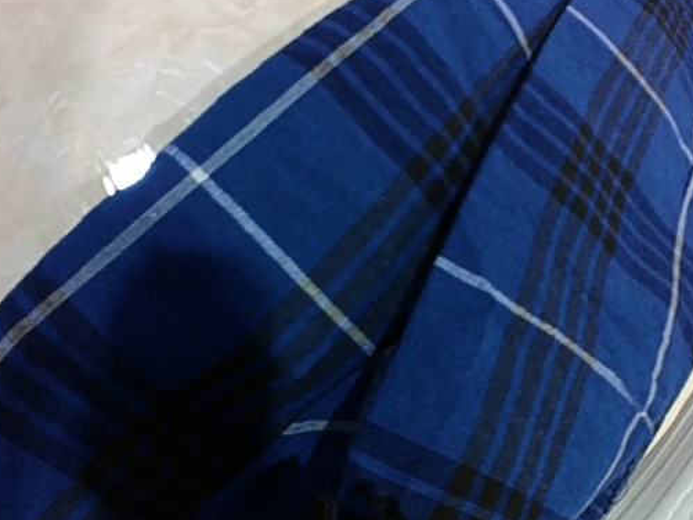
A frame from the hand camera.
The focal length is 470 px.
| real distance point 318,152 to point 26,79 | 91 millimetres |
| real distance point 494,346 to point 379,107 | 74 millimetres |
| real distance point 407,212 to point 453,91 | 44 millimetres |
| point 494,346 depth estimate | 114 millimetres |
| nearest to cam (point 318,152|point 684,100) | point 318,152 |
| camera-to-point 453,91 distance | 140 millimetres |
